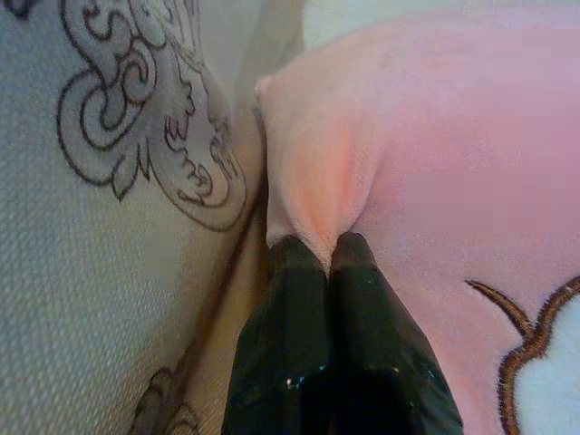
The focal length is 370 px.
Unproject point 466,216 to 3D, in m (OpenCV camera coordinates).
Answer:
(0.049, -0.001, 0.105)

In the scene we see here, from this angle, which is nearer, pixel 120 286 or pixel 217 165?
pixel 120 286

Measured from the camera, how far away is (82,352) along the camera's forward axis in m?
0.081

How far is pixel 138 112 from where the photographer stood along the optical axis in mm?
104

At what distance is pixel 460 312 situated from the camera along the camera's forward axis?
0.097 meters

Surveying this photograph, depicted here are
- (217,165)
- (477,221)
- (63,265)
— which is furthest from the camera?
(217,165)

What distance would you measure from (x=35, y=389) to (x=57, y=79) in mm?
64

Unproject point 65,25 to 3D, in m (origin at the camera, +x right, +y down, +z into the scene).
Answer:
(-0.050, -0.043, 0.081)

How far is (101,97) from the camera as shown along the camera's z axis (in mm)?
90

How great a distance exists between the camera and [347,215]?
96 millimetres

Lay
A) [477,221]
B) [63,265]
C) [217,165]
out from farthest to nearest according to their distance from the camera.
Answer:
[217,165] > [477,221] > [63,265]

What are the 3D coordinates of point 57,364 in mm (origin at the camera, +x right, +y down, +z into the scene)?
(-49, 29, 76)

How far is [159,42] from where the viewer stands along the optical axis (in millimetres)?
113

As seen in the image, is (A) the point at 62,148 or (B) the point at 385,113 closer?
(A) the point at 62,148

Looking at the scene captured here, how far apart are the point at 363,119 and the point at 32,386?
99 mm

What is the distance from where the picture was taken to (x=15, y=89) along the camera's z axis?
0.073m

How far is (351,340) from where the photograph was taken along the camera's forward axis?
63 mm

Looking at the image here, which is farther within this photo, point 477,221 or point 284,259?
point 477,221

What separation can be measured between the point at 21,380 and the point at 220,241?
7.5 centimetres

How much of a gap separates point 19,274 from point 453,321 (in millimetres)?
99

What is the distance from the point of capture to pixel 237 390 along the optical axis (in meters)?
0.062

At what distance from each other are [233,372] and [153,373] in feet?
0.151
